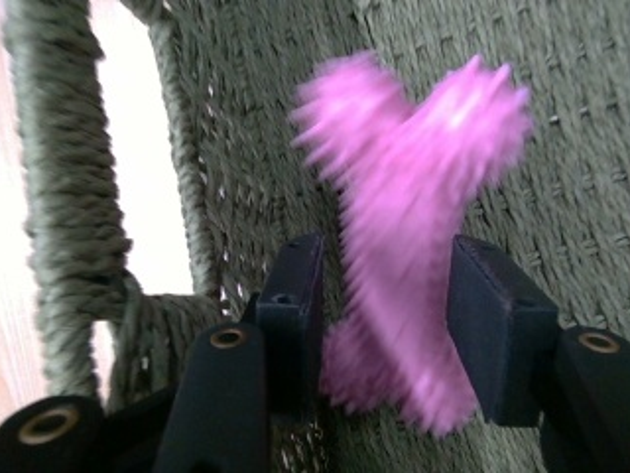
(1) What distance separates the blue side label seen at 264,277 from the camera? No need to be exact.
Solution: I can't answer that: there isn't a blue side label in the photo.
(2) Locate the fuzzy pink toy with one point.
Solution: 410,267
